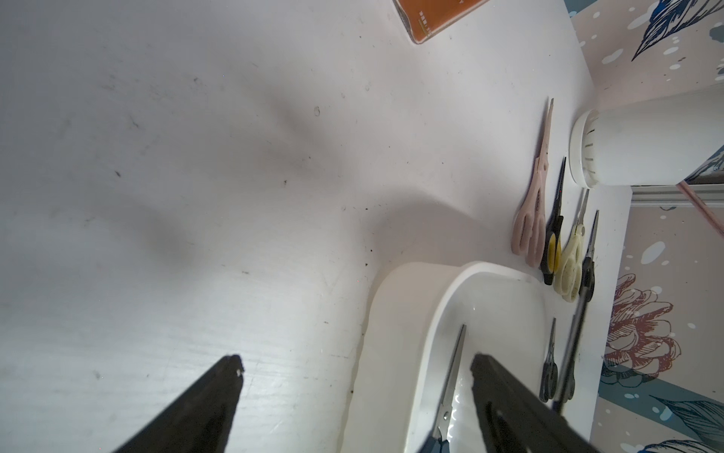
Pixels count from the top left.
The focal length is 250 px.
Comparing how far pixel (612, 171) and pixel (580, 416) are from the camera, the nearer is pixel (612, 171).
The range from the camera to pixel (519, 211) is 318 mm.
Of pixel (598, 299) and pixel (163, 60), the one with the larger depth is pixel (598, 299).
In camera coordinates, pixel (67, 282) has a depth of 103 mm.
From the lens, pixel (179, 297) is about 125 mm away.
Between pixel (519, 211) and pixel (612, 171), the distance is 192 mm.
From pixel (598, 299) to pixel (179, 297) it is 745 mm.
